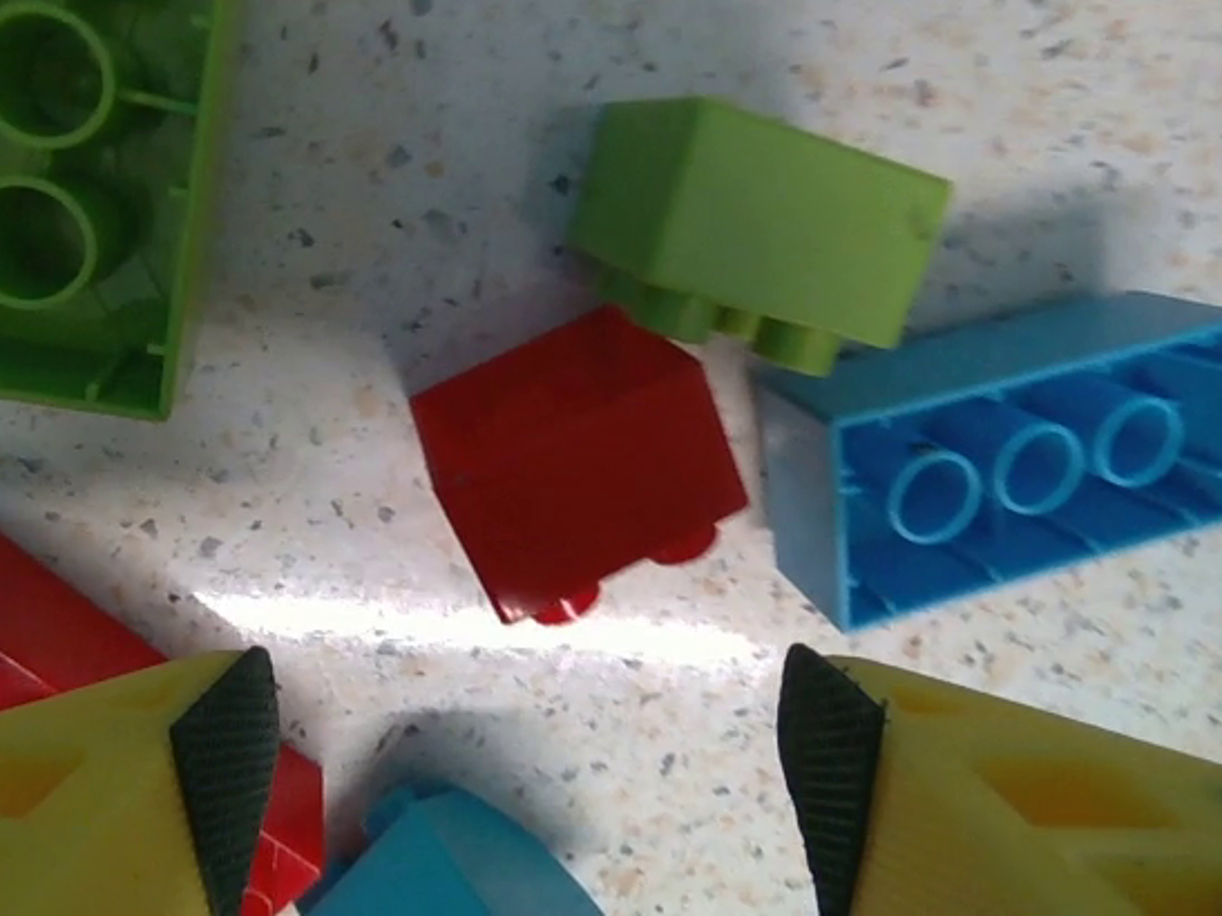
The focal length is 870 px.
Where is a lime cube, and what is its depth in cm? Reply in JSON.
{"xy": [765, 229], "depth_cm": 8.9}
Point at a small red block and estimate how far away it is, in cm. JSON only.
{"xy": [579, 461], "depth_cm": 9.2}
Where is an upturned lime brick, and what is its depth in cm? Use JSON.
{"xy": [27, 112], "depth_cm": 8.8}
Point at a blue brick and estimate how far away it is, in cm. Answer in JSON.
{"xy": [1022, 447], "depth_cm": 11.9}
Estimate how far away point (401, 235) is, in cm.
11.3
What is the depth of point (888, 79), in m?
0.121
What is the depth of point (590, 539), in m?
0.094
